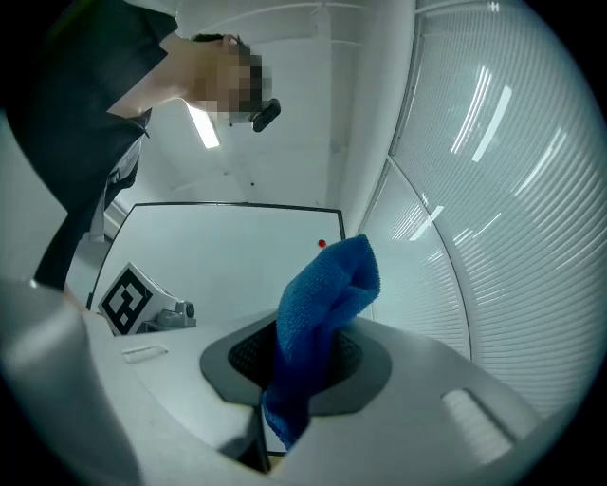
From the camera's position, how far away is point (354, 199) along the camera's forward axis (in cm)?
186.8

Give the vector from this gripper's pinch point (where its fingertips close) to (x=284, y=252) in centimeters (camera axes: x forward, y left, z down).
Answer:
(39.3, 5.1, -0.7)

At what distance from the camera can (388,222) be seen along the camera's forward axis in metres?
1.09

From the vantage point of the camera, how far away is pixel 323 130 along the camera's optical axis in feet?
4.94

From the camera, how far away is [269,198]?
2490 mm

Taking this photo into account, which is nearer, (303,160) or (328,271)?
(328,271)

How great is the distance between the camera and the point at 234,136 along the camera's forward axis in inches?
59.39

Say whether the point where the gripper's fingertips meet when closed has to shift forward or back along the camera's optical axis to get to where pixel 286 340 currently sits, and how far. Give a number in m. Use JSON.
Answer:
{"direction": "back", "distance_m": 0.033}

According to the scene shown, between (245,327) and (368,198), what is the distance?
5.071 feet

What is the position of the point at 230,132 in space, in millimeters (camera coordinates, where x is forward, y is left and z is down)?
(1458, 886, -1369)

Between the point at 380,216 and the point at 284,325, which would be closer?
the point at 284,325

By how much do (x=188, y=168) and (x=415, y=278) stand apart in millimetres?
3039

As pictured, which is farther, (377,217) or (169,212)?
(377,217)

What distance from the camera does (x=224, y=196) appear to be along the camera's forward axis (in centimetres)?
238.6

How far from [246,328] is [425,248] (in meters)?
0.97

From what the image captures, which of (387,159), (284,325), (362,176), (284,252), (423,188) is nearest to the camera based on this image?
(284,325)

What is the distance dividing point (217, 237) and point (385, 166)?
128.5 centimetres

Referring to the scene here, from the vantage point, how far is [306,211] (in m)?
0.57

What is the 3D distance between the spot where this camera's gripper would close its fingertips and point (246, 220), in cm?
49.6

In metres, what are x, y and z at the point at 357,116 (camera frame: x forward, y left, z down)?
(1.320, -0.673, -1.474)

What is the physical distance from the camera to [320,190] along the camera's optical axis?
233.5cm

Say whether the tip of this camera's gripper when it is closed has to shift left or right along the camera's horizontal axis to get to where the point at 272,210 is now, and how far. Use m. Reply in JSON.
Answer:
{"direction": "left", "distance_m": 0.105}

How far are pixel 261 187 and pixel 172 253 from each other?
201.0 centimetres

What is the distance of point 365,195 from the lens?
148.4 centimetres

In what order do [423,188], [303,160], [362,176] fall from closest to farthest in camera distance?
1. [423,188]
2. [362,176]
3. [303,160]

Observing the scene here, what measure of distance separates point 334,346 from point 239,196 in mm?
2731

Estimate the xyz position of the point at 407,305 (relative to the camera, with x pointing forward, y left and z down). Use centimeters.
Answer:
(79.6, -73.2, 44.8)
